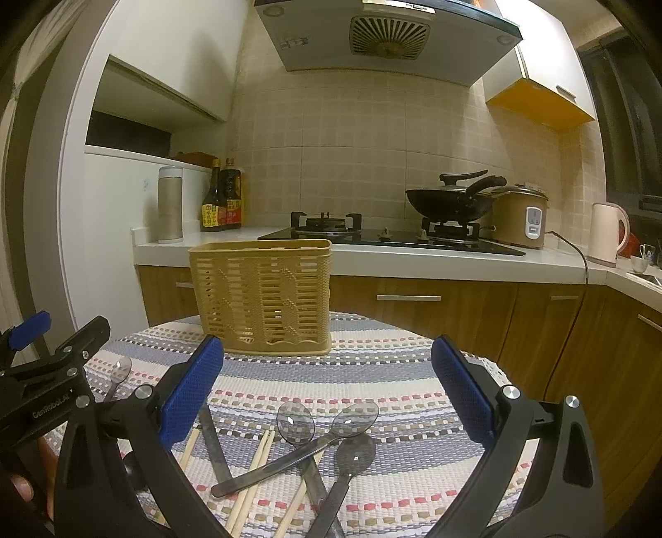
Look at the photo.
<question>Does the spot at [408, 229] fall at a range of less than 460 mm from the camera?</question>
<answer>No.</answer>
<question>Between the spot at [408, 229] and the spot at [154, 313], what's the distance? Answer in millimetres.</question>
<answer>The real-world distance between the spot at [408, 229] and the spot at [154, 313] is approximately 997 mm.</answer>
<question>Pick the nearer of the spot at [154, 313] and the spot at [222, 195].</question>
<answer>Between the spot at [154, 313] and the spot at [222, 195], the one more in the foreground is the spot at [154, 313].</answer>
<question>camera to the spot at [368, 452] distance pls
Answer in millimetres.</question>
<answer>The distance between the lens and the spot at [368, 452] is 176 mm.</answer>
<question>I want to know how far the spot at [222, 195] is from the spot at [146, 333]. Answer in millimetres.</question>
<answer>The distance from the spot at [222, 195] to the spot at [146, 333] is 649 mm.</answer>
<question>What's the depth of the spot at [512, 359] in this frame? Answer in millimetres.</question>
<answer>The image puts the spot at [512, 359] at a depth of 551 mm.</answer>
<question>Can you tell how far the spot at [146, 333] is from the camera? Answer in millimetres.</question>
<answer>The spot at [146, 333] appears at a camera distance of 345 mm.</answer>
